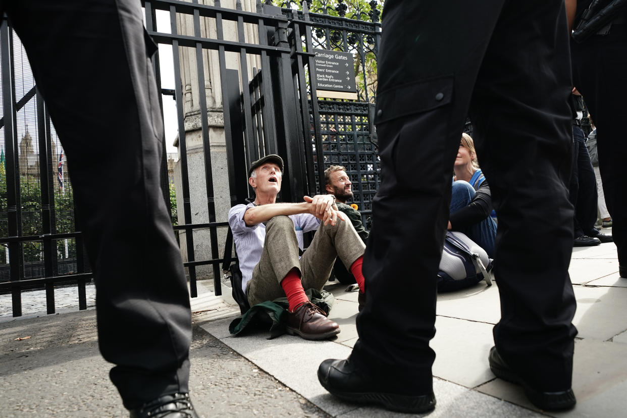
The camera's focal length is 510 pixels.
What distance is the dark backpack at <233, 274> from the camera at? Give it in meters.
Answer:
Around 2.782 meters.
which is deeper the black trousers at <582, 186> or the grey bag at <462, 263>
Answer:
That would be the black trousers.
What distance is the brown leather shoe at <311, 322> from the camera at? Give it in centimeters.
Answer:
217.2 centimeters, roughly.
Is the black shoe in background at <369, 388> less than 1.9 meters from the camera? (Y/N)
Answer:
Y.
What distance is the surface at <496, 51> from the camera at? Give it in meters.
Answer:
About 1.465 meters from the camera.
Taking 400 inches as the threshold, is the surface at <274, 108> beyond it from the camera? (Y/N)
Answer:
N.
